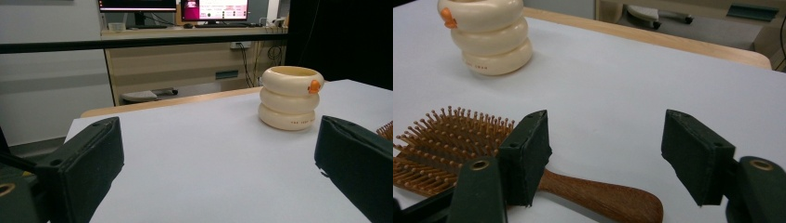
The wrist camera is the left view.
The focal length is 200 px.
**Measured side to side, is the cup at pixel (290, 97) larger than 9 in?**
no

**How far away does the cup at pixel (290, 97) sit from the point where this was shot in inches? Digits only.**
13.2

